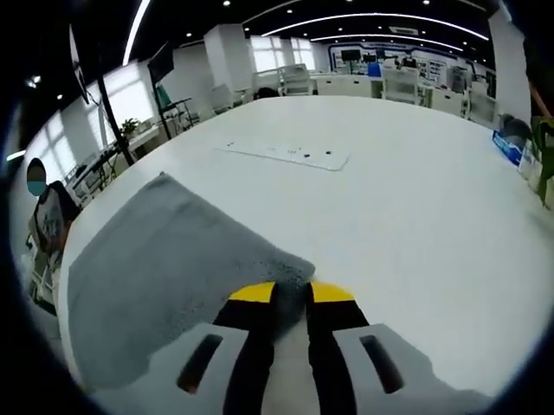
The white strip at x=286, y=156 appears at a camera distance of 30 centimetres.
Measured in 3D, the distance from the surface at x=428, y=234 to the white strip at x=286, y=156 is 24 centimetres.
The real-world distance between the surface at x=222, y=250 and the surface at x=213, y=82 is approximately 519 centimetres.
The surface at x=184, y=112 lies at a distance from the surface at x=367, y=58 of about 519 centimetres.
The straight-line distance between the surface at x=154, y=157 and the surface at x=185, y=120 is 203 centimetres.
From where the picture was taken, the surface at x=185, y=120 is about 205 centimetres away.
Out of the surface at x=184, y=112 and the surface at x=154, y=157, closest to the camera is the surface at x=154, y=157.
